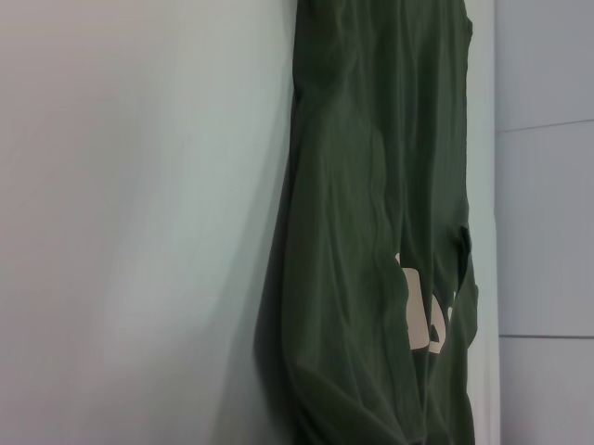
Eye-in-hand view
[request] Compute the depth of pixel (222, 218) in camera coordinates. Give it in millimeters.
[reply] The camera is 193 mm from pixel (222, 218).
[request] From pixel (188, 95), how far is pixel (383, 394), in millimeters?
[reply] Around 191 mm, point to point.
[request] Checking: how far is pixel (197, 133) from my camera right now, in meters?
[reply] Roughly 0.18 m from the viewpoint.
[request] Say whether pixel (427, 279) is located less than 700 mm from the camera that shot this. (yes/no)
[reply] Yes
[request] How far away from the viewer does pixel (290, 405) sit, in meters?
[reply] Its depth is about 0.23 m.
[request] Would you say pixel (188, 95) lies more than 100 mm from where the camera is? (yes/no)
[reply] Yes
